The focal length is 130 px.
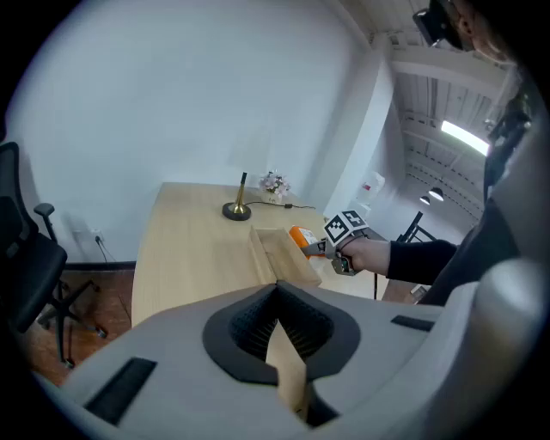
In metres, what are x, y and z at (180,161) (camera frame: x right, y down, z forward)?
(-0.553, -0.336, 0.613)

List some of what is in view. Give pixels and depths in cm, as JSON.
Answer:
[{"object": "container", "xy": [279, 253], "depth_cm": 43.2}, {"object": "pack", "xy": [303, 235], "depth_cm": 44.1}]

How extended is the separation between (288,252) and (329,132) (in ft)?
3.95

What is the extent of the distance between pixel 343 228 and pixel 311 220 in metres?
0.49

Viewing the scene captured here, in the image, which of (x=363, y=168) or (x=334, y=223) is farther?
(x=363, y=168)

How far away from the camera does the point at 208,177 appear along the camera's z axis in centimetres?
75.4

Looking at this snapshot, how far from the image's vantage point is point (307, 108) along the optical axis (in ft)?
2.65

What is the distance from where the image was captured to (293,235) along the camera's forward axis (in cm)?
46.1

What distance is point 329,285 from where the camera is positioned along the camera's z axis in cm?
37.7

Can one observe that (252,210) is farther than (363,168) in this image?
No

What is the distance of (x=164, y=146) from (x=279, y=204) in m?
0.76

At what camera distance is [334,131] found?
1.06 meters

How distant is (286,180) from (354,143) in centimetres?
83.2

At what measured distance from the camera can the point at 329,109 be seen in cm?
89.2

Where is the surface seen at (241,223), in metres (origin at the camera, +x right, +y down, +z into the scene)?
(-0.142, 0.016, 0.532)

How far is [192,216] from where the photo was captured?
461mm

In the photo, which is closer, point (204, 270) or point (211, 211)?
point (204, 270)

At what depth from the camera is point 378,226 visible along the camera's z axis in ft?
9.69
